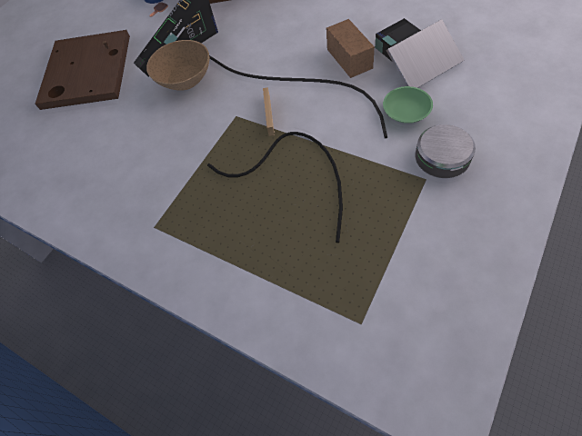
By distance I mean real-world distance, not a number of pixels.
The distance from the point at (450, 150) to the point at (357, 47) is 261 mm.
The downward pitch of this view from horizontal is 59 deg.
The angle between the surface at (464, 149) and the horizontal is 0 deg.
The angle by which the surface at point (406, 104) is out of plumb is 88 deg.
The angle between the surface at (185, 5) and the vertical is 66 deg.
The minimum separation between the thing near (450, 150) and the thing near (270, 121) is 239 mm.
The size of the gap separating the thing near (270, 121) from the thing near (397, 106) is 191 mm.
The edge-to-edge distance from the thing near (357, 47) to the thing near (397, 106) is 81 mm.
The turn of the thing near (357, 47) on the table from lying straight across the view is 65 deg.
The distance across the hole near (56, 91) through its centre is 34 mm.
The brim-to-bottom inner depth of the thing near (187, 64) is 39 mm.
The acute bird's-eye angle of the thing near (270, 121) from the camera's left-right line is 84 deg.
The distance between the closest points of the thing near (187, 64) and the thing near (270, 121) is 115 mm.
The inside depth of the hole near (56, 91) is 16 mm.
